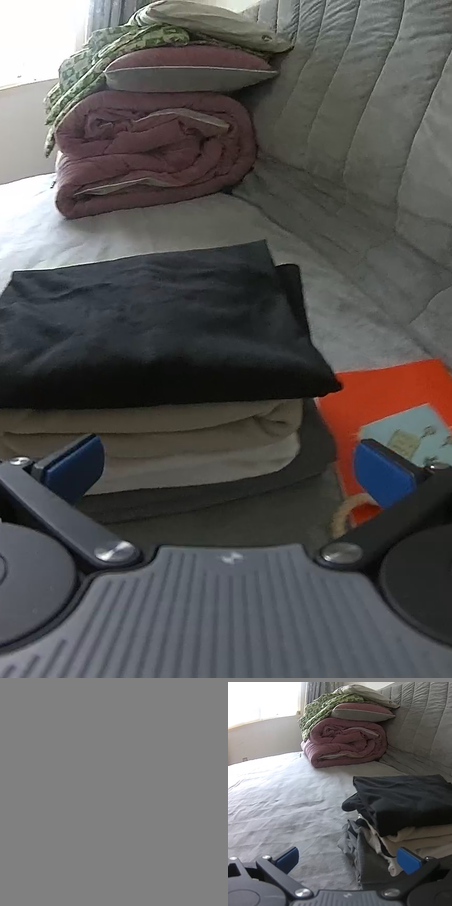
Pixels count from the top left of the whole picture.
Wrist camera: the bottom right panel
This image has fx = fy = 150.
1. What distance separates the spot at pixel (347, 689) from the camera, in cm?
Somewhere near 83.0 cm.
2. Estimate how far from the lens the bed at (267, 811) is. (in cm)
Roughly 46.6 cm.
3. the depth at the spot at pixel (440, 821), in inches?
About 6.7 in.
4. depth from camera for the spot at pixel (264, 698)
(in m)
It's 2.009 m away.
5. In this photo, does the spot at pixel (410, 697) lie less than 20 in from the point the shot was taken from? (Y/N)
N
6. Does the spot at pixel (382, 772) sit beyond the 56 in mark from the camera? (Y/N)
N
